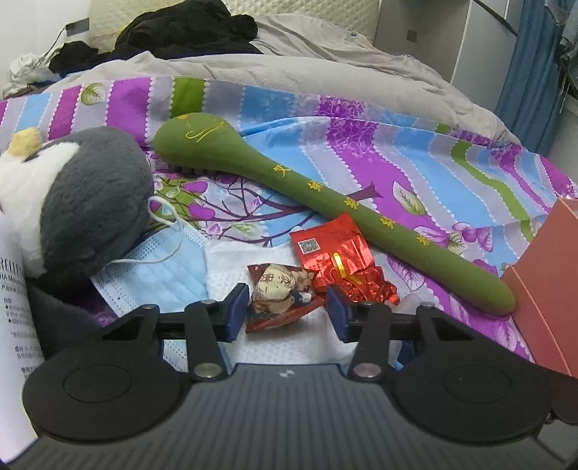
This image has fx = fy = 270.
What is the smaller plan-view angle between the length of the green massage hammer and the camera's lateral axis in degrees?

28

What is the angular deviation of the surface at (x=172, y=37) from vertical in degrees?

30

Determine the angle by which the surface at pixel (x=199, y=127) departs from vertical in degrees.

83

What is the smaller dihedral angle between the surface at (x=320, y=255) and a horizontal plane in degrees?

13

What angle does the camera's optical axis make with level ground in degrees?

47

